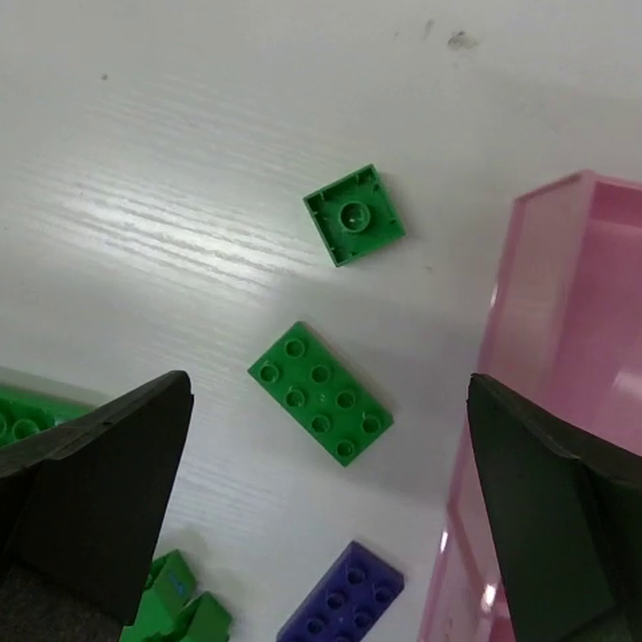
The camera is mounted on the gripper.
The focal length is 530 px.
As a diptych made by cutting this image in two, which panel shows the part of the pink bin at pixel <625, 327>, left or right? Format: JSON
Answer:
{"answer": "right"}
With 12 o'clock as straight ahead, which is closer to the direction of the pink bin at pixel <625, 327> for a viewer at the camera looking where it looks: 3 o'clock or 9 o'clock? Format: JSON
Answer:
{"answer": "3 o'clock"}
